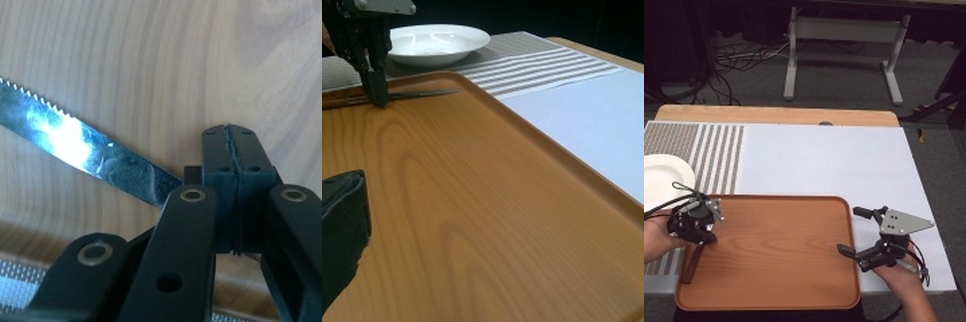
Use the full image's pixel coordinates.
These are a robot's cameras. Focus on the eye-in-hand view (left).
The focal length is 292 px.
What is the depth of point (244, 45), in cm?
10.5
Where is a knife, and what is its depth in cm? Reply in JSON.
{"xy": [47, 132], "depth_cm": 10.2}
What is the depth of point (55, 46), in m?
0.099
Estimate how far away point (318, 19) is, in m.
0.106
